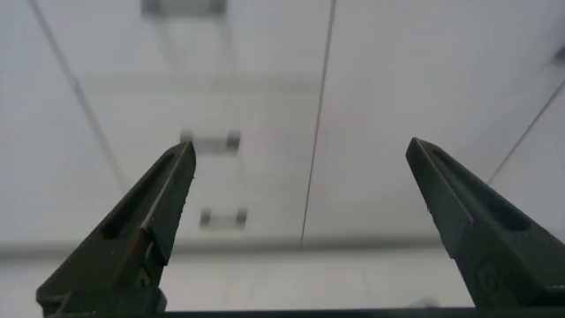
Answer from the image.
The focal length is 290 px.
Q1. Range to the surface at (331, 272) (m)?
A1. 0.801 metres

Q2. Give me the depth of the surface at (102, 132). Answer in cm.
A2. 49.9 centimetres

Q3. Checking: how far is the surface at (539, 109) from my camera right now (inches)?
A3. 19.8 inches

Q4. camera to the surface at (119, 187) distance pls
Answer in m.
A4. 0.595 metres

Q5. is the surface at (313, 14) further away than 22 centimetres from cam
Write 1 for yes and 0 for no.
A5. 1

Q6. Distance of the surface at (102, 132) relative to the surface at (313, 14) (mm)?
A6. 397 millimetres

